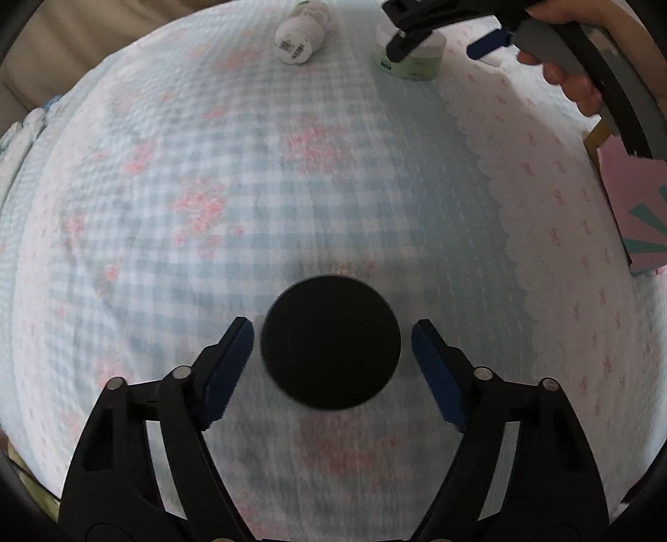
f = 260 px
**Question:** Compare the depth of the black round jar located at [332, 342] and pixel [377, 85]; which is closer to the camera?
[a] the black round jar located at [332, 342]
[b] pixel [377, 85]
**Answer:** [a] the black round jar located at [332, 342]

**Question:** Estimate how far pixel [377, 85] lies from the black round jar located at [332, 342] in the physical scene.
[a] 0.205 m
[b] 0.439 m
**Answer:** [a] 0.205 m

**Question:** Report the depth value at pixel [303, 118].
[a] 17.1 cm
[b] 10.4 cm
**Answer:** [a] 17.1 cm

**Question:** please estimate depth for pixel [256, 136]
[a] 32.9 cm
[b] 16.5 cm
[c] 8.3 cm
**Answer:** [b] 16.5 cm

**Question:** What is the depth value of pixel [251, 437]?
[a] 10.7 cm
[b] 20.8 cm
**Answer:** [a] 10.7 cm

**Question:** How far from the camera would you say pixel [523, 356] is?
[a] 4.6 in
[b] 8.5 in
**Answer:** [a] 4.6 in

